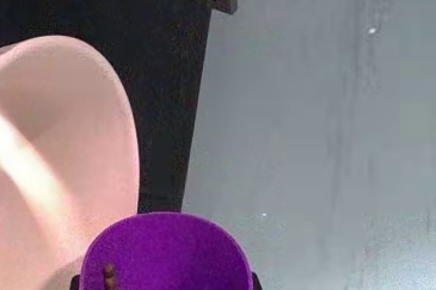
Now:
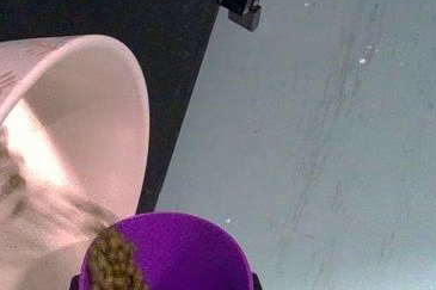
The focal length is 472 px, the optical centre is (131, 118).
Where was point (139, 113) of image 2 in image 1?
[119, 110]
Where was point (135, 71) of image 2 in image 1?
[103, 67]
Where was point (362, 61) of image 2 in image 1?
[372, 31]
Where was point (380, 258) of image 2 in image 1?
[427, 228]
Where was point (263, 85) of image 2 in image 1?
[276, 72]
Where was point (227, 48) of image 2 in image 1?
[234, 42]
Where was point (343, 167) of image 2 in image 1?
[372, 141]
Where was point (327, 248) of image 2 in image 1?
[370, 227]
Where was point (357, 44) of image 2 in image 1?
[365, 15]
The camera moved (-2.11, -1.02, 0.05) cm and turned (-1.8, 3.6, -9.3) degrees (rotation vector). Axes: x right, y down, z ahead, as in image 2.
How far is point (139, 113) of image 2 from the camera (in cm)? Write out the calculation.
Match in image 1: (119, 110)
Lens distortion: small
Without the rotation = (119, 110) rotated by (1.8, -3.6, 9.3) degrees = (92, 91)
Shift in x = 92 - 139 = -47 px
Pixels from centre = 92 - 131 = -39 px
Depth = (focal length × move right - pixels from centre × move ahead) / shift = (472 × (-2.11) - (-39) × 0.05) / (-47) = (-995.92 - (-1.95)) / (-47) = -993.97 / (-47) = 21.1 cm
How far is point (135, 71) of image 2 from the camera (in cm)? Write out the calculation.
Match in image 1: (103, 67)
Lens distortion: small
Without the rotation = (103, 67) rotated by (1.8, -3.6, 9.3) degrees = (83, 45)
Shift in x = 83 - 135 = -52 px
Pixels from centre = 83 - 131 = -48 px
Depth = (focal length × move right - pixels from centre × move ahead) / shift = (472 × (-2.11) - (-48) × 0.05) / (-52) = (-995.92 - (-2.4)) / (-52) = -993.52 / (-52) = 19.1 cm
